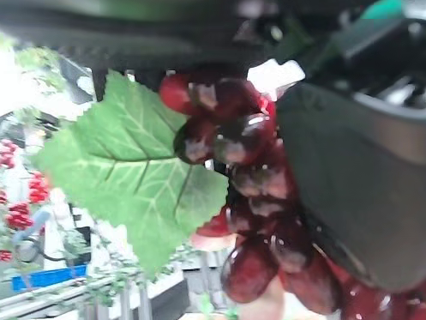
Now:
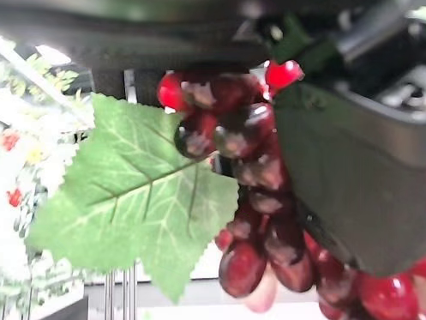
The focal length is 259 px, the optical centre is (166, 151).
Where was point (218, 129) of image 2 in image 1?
moved
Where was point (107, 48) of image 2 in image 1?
on the gripper
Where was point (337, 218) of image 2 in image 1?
on the gripper
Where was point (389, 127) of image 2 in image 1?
on the gripper
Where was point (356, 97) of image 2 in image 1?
on the gripper
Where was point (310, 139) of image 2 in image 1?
on the gripper
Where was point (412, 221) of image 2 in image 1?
on the gripper
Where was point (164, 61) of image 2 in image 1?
on the gripper
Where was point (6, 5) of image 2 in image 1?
on the gripper
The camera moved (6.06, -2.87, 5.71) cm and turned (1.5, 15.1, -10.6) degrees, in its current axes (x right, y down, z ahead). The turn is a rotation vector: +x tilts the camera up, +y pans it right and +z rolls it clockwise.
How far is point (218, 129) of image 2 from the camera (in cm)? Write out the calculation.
In image 1: it moved, so can't triangulate
Depth by eye ≈ 9.3 cm
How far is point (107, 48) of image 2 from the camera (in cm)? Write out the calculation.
In image 1: it moves with the camera, so can't triangulate
Depth by eye ≈ 6.7 cm
